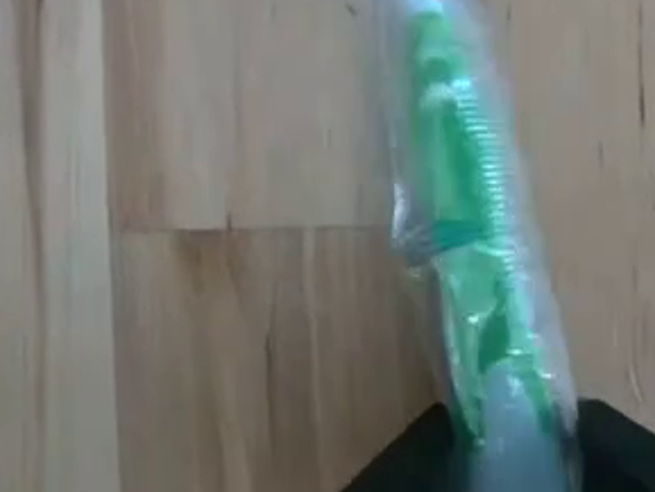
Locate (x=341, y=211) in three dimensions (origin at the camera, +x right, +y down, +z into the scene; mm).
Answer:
(2, -4, 97)

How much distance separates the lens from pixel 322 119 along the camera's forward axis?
3.85 inches

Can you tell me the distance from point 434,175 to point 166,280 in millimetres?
38

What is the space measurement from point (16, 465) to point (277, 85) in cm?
6.2

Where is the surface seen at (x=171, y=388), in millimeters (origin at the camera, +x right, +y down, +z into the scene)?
(-20, 19, 101)

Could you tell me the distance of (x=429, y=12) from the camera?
95 mm

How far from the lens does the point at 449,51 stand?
9.3 centimetres

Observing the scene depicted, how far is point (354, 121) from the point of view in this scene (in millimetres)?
97

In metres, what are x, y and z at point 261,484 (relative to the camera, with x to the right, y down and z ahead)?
(-0.009, 0.032, 0.099)

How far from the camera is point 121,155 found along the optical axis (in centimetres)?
10.2

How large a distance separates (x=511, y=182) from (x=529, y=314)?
1.7 centimetres

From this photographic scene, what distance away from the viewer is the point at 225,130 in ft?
0.328

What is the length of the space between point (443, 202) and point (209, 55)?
3.6 centimetres

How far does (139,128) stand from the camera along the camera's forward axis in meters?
0.102

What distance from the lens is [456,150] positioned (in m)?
0.089

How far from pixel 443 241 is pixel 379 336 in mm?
16

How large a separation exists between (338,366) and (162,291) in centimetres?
2.5

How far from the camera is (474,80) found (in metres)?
0.092
